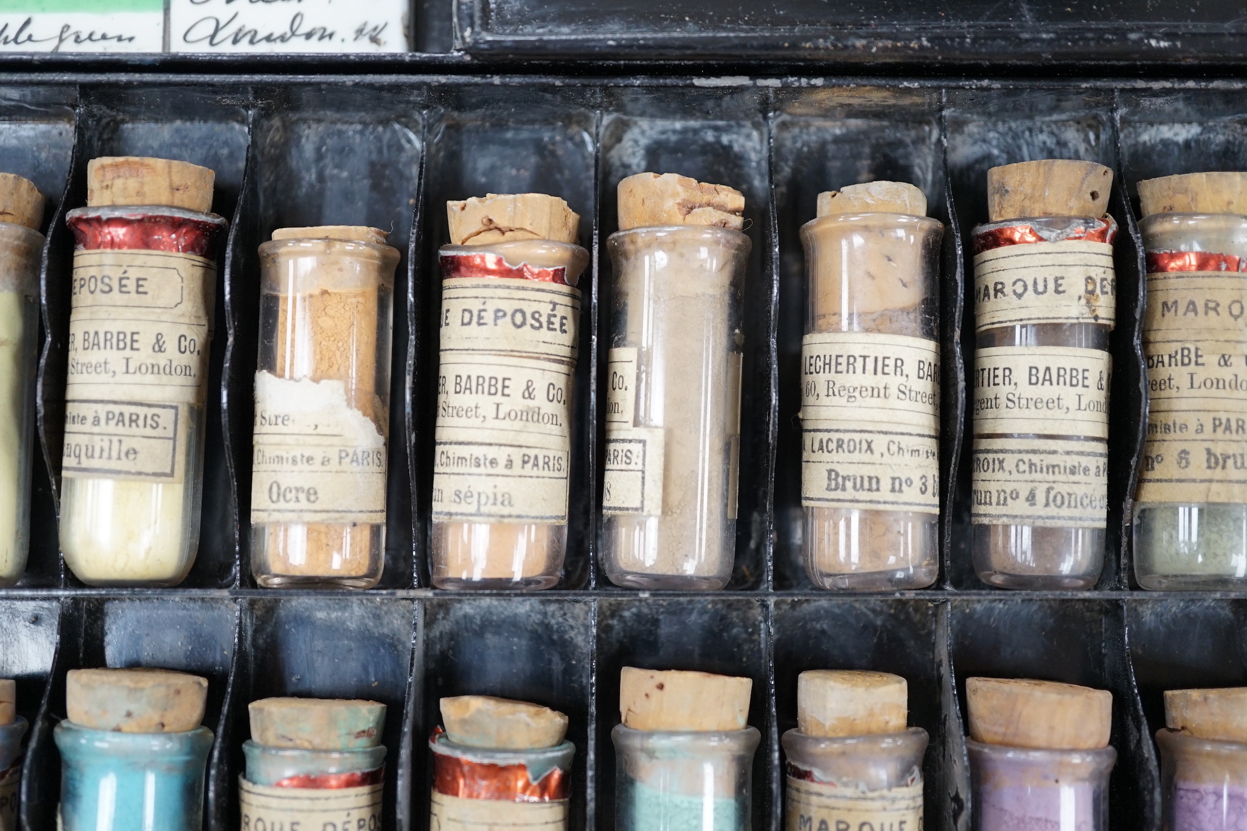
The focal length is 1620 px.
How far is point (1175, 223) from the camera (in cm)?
24.4
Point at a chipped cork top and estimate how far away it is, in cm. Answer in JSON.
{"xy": [512, 219], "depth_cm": 24.1}
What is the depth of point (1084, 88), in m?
0.247
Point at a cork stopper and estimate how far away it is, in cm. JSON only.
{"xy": [1038, 714], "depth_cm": 23.7}
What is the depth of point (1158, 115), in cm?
25.7
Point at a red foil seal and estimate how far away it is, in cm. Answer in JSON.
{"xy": [145, 230], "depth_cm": 24.1}
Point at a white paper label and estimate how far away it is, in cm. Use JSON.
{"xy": [135, 363], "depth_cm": 23.8}
